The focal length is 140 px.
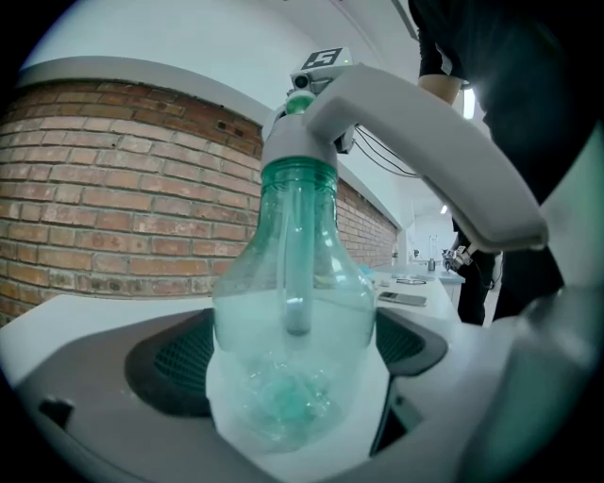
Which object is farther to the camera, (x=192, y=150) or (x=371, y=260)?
(x=371, y=260)

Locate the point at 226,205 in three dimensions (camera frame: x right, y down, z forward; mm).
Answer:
(-252, -125, 448)

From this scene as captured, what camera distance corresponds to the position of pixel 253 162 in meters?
0.519

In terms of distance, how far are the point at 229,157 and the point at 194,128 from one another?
0.168 metres

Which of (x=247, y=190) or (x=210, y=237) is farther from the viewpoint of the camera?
(x=247, y=190)

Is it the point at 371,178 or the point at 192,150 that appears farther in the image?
the point at 371,178

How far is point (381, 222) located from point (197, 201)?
2.010 metres

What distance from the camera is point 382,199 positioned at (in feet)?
4.327

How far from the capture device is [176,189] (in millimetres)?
336

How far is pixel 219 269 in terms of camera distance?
42.6cm

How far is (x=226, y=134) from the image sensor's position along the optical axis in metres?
0.434

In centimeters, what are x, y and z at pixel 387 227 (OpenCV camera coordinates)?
(136.4, -21.4, 200.5)

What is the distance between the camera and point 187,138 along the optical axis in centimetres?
33.8

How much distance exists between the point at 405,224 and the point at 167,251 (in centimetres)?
329.8

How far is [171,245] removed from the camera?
327mm

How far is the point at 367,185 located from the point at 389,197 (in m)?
0.798

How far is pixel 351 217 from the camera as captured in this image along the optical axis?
3.605ft
